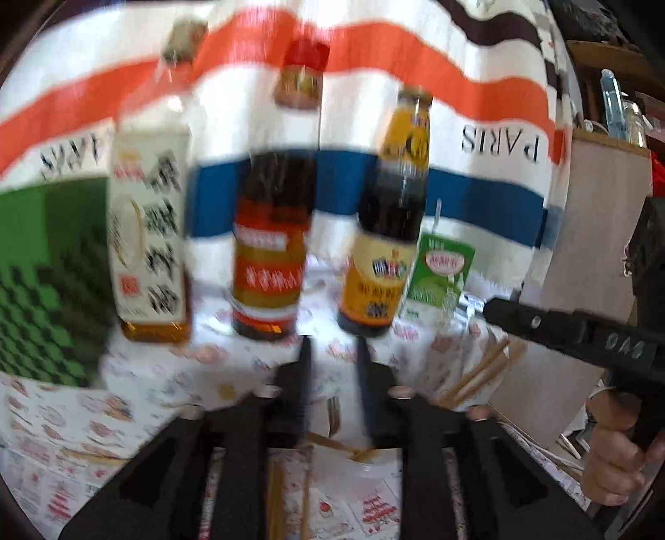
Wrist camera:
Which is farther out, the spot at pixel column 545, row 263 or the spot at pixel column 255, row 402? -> spot at pixel column 545, row 263
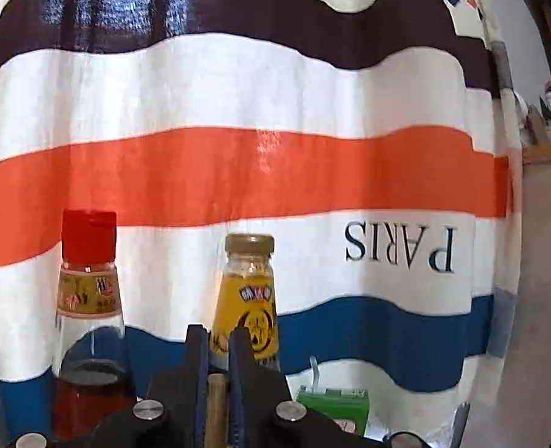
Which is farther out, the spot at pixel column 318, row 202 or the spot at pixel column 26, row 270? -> spot at pixel column 318, row 202
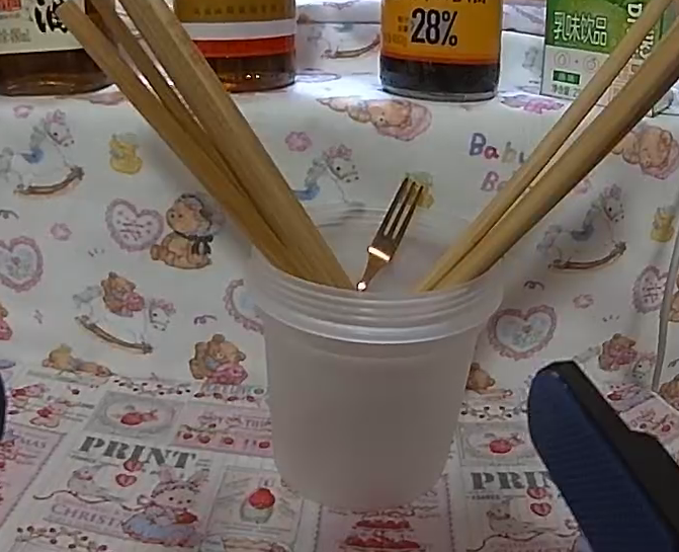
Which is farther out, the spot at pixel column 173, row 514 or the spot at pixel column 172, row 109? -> spot at pixel column 173, row 514
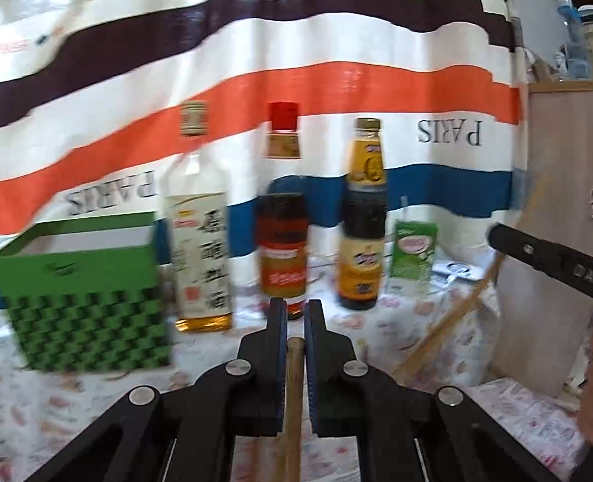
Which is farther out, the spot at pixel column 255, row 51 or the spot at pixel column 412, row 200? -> spot at pixel column 412, row 200
